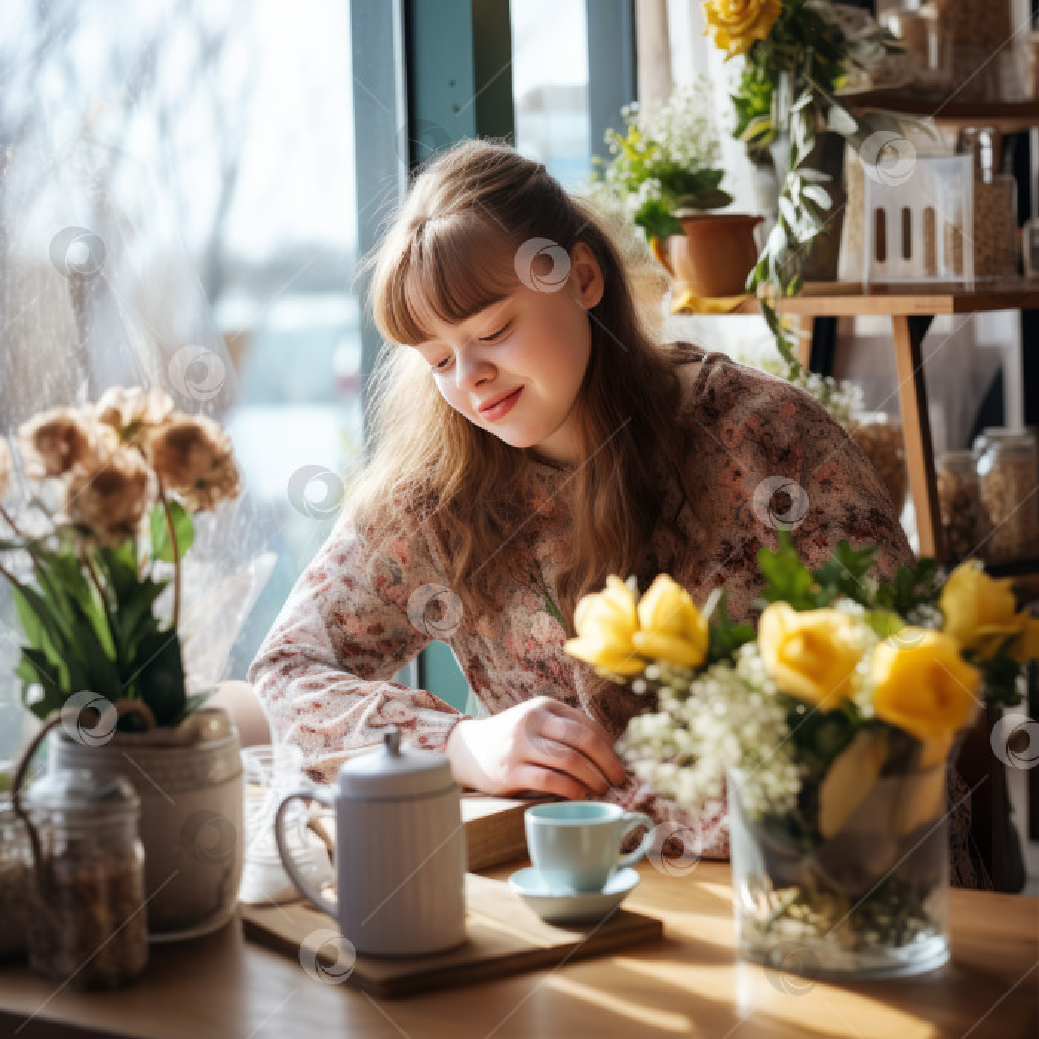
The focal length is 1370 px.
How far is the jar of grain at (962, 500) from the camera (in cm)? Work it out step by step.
Edge pixels: (952, 451), (962, 560)
Physical size ≈ 19.3 cm
Size in pixels = √((962 - 952)² + (560 - 451)²) = 109 px
Depth = focal length · physical size / size in pixels = 1370 · 19.3 / 109 = 242.6 cm
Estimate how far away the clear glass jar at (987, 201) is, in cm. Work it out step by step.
Edge pixels: (982, 126), (1003, 276)
Physical size ≈ 24.6 cm
Size in pixels = √((1003 - 982)² + (276 - 126)²) = 151 px
Depth = focal length · physical size / size in pixels = 1370 · 24.6 / 151 = 223.2 cm
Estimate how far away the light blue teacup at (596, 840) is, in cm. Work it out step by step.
Edge pixels: (527, 838), (653, 838)
Physical size ≈ 8.6 cm
Size in pixels = 653 - 527 = 126 px
Depth = focal length · physical size / size in pixels = 1370 · 8.6 / 126 = 93.5 cm
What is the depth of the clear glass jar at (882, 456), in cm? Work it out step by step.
Edge pixels: (850, 422), (902, 511)
Physical size ≈ 18.3 cm
Size in pixels = √((902 - 850)² + (511 - 422)²) = 103 px
Depth = focal length · physical size / size in pixels = 1370 · 18.3 / 103 = 243.4 cm
